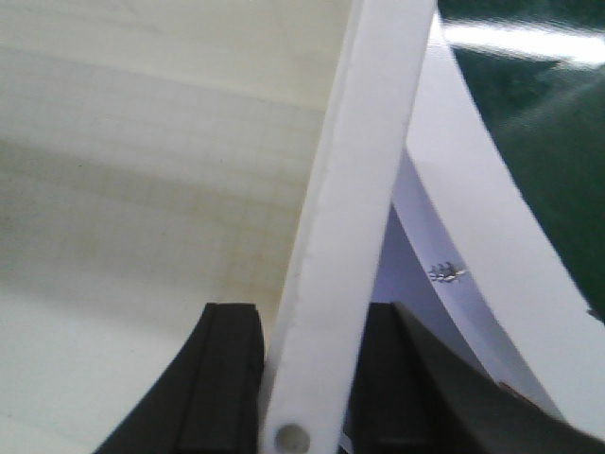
Which one is more distant from the lens: the spot at (391, 71) or the spot at (129, 162)?
Answer:
The spot at (129, 162)
How far into the scene is the spot at (139, 342), counting from the camera in metres?
Answer:
About 0.325m
The spot at (43, 259) from the spot at (139, 342), distance in metres?
Answer:
About 0.097m
Quick one: depth of the spot at (149, 242) in metres?
Answer:
About 0.339m
Is the spot at (333, 233) less than 0.04m from the camera? True or false?
Answer:
False
